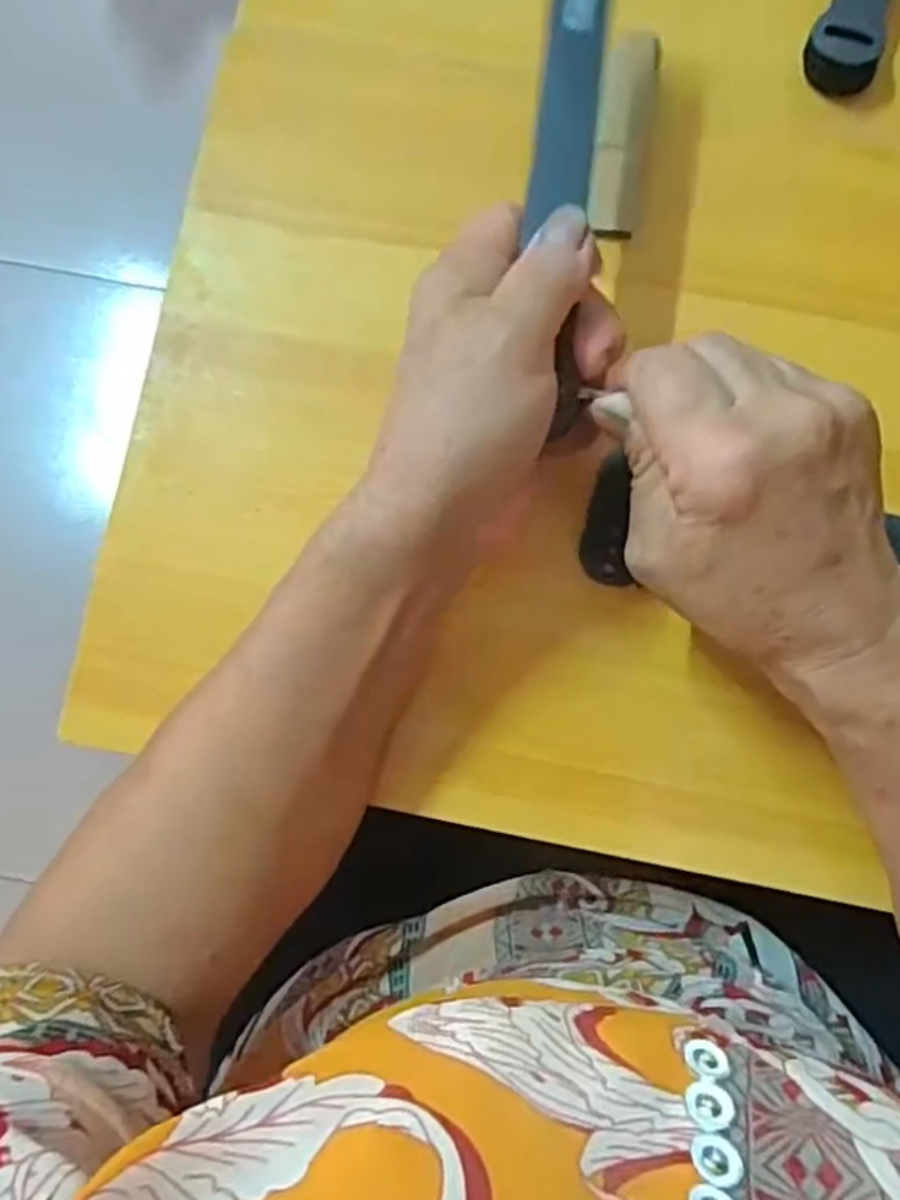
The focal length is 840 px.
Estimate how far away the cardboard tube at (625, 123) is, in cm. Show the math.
Edges: (635, 31), (610, 239)
Real size ≈ 8.3 cm
Apparent size = √((635 - 610)² + (239 - 31)²) = 209 px
Depth = focal length × real size / apparent size = 840 × 8.3 / 209 = 33.4 cm
